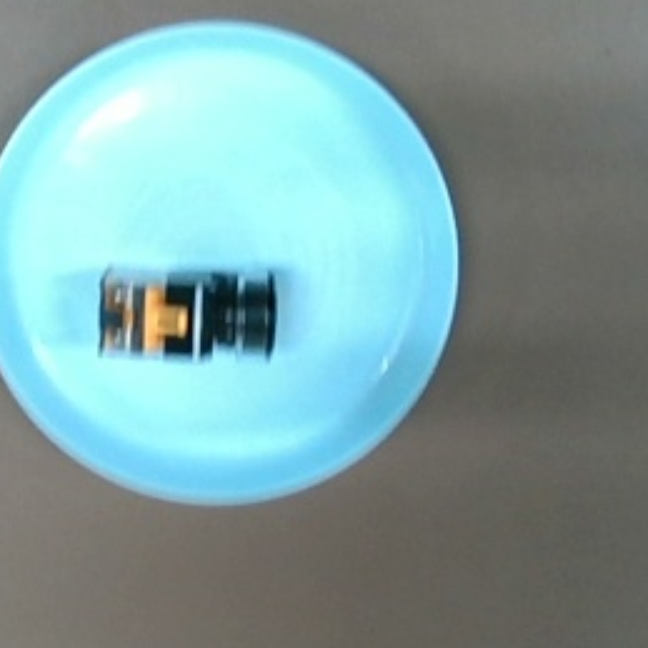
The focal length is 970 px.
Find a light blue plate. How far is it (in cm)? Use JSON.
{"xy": [203, 143], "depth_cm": 37.5}
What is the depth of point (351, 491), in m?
0.419
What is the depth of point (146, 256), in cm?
38.7
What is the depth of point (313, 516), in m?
0.423
